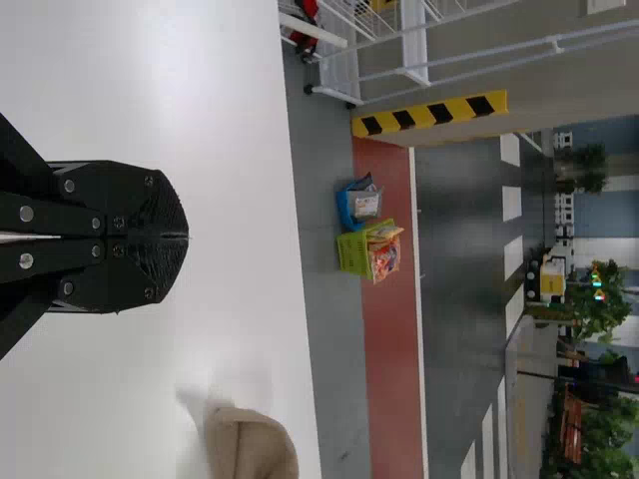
The z-distance from the camera to the point at [380, 321] is 2.5m.
The straight-line distance between the point at [538, 256] and the point at [524, 164] is 2.7m.
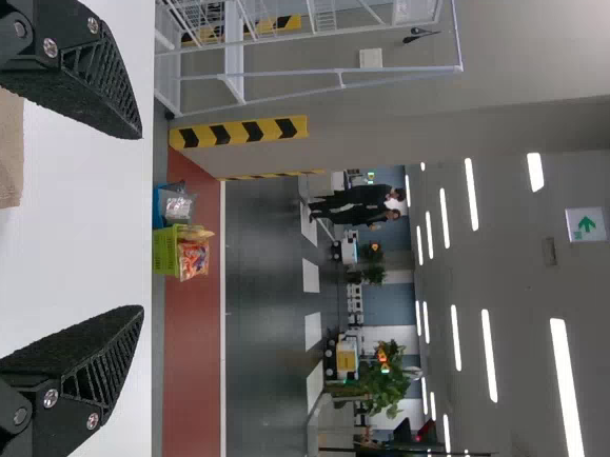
The z-distance from the camera to the point at [526, 23] is 2.1m.
The straight-line distance between the point at [568, 332] and the point at [272, 136] is 3.1m.
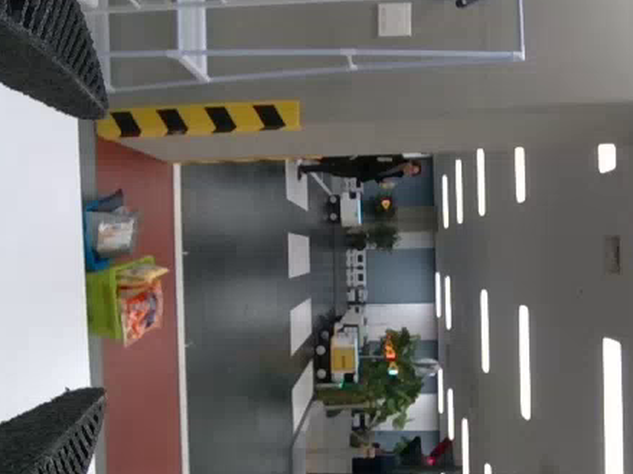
The z-distance from the camera to the point at [616, 41] is 2.0m.
The straight-line distance between the point at [503, 316] and the point at [227, 355] is 4.7m.
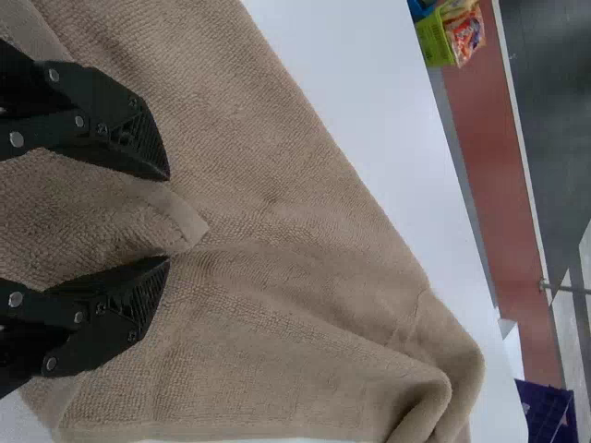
The z-distance from the camera to the point at [176, 65] is 0.2m.
The straight-line distance between the point at [21, 424] and the point at [59, 197] is 0.1m.
